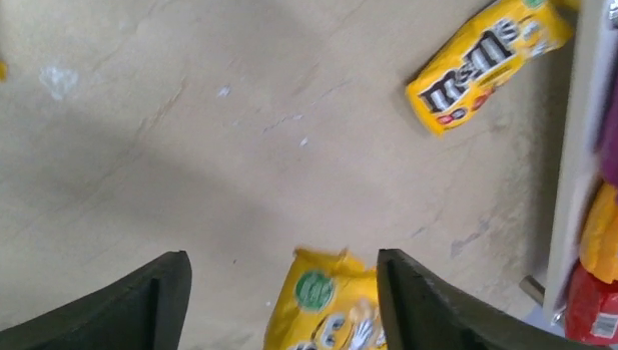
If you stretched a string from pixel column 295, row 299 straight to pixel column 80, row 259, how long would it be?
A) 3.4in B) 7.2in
B
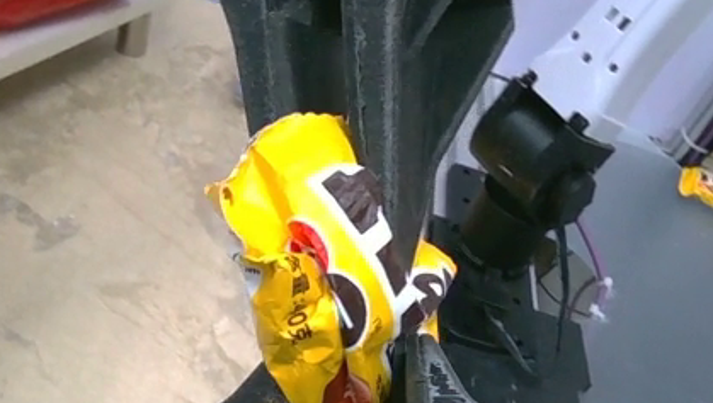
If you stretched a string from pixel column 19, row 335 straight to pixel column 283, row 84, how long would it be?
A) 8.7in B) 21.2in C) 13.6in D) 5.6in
C
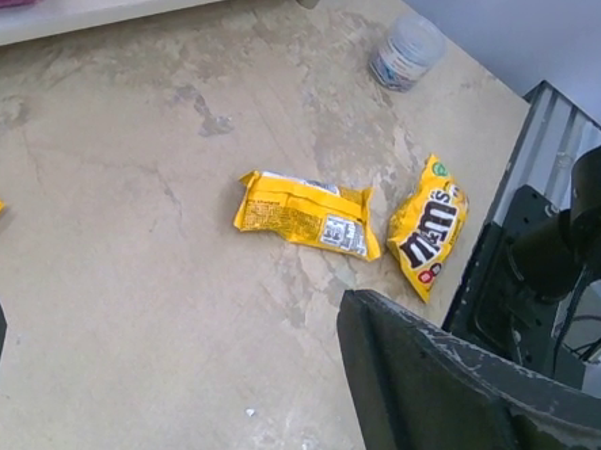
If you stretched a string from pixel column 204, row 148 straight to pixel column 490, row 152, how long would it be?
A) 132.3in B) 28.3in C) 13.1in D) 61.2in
C
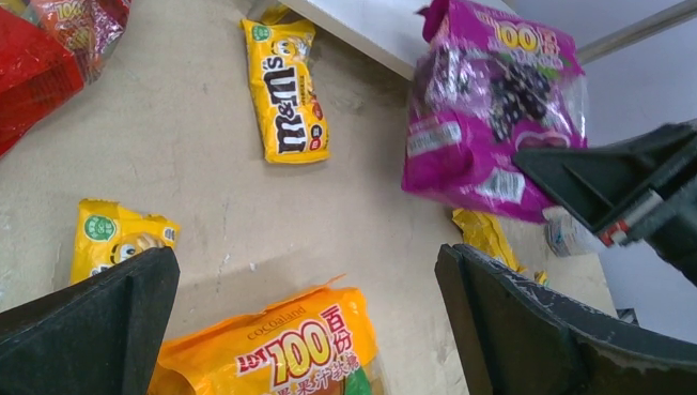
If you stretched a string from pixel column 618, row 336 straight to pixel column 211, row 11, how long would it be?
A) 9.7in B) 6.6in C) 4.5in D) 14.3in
D
